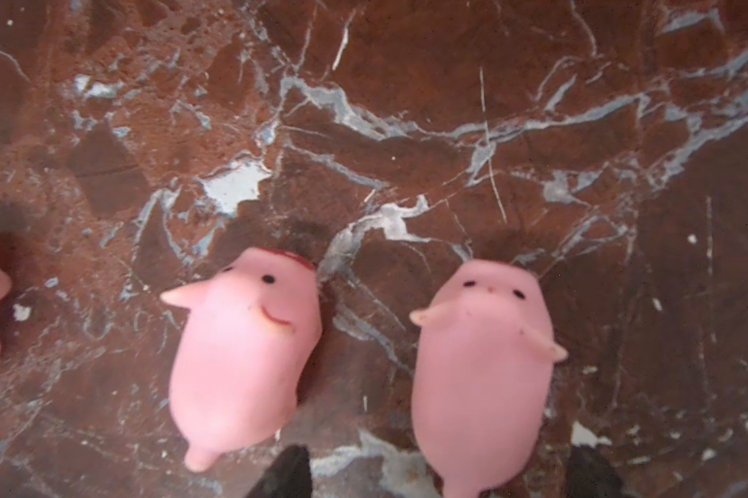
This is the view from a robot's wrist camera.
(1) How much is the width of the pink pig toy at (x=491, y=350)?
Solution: My estimate is 30 millimeters.
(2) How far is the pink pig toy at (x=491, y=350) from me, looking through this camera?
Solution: I'd say 97 millimeters.
